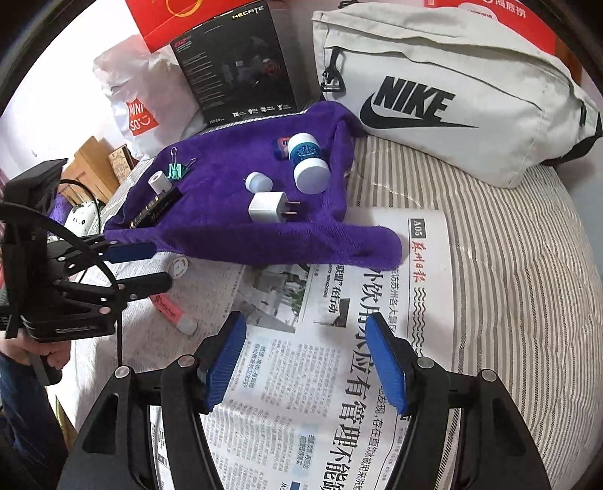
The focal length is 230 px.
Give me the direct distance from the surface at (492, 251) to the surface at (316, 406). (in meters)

Somewhere around 0.194m.

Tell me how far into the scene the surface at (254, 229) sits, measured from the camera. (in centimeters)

Around 17.6cm.

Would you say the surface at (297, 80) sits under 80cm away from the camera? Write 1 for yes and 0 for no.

1

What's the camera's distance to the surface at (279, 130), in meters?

That's 0.295m.

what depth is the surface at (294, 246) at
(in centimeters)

17.9cm.

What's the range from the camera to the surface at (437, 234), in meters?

0.171m or so.

